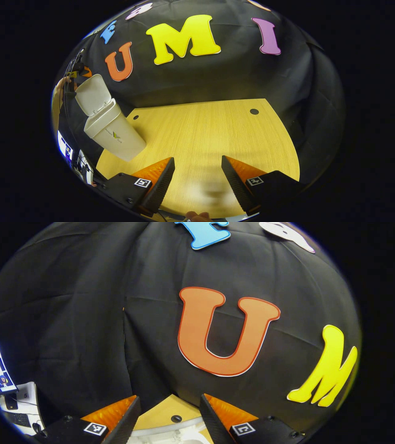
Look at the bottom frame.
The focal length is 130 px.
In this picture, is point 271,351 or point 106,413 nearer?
point 106,413

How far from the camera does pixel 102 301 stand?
0.42 meters

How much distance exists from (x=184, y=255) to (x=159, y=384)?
0.65 meters

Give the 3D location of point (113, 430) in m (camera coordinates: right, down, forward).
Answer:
(-0.056, 0.079, 0.049)

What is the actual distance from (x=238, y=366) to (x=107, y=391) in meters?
0.69

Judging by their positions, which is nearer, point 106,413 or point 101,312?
point 106,413

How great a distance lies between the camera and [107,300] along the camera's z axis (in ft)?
1.43

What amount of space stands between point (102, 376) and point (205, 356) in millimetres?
538

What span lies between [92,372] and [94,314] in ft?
1.10

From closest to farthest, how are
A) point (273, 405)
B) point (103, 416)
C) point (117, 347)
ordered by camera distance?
point (103, 416) < point (273, 405) < point (117, 347)

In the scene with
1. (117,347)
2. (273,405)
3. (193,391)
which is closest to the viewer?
(273,405)

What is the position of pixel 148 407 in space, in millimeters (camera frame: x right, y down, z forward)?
(-272, 503, 591)

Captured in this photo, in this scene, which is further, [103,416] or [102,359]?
[102,359]

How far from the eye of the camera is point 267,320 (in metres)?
0.31

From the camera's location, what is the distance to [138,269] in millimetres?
472

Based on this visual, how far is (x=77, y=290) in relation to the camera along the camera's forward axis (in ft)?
1.09

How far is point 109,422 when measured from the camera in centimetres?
5.9

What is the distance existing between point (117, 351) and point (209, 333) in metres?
0.45

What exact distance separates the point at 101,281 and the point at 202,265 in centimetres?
41.7

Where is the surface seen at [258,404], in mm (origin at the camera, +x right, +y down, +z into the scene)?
(217, 252, 324)

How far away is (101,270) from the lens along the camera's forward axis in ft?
1.24

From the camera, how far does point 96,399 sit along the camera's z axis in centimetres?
46.8

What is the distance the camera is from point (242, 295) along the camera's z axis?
33.9 centimetres
